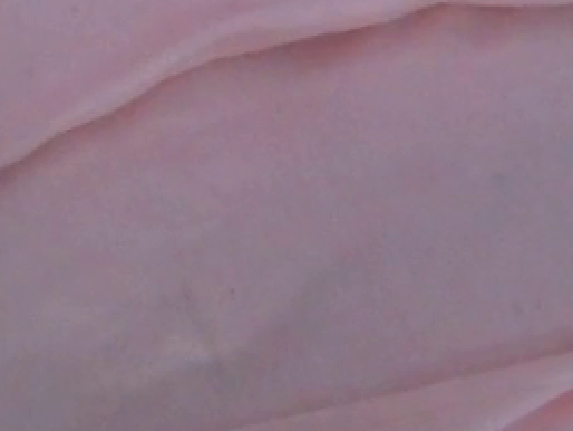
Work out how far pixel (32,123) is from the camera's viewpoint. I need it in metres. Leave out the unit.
0.193
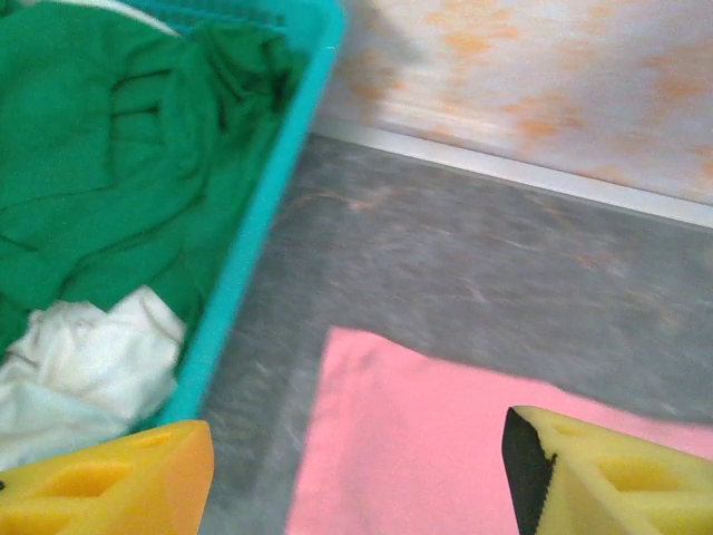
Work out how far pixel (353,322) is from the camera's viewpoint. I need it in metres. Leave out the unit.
0.312
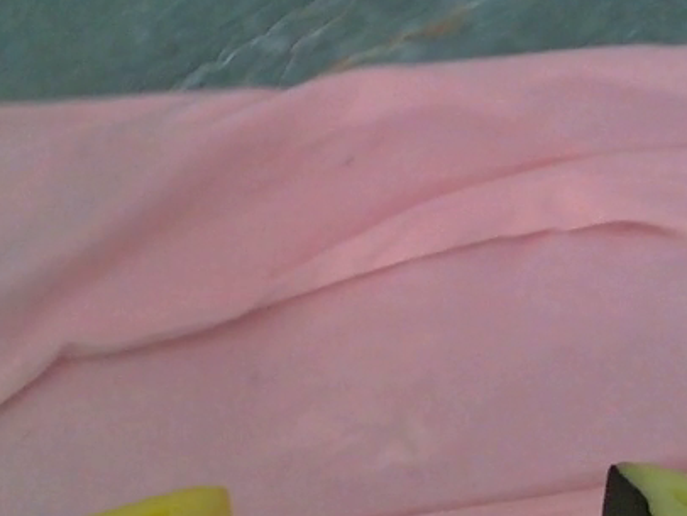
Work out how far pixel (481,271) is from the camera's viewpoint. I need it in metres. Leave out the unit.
0.227
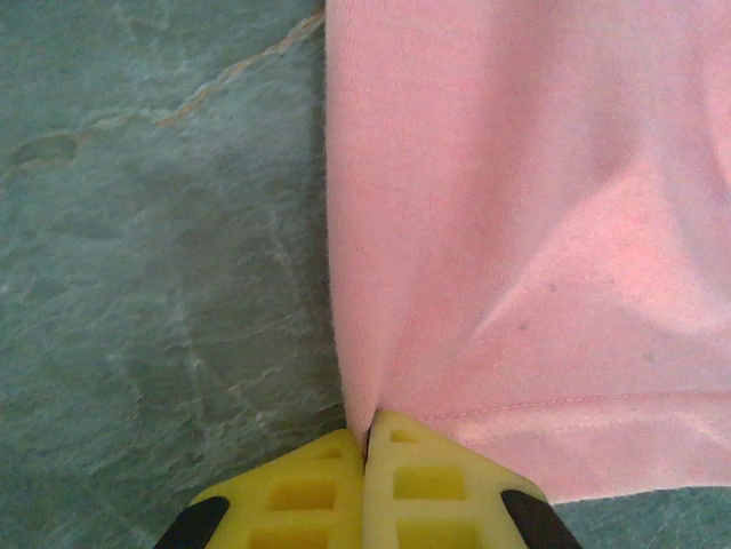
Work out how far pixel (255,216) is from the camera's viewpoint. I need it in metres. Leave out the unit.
0.085
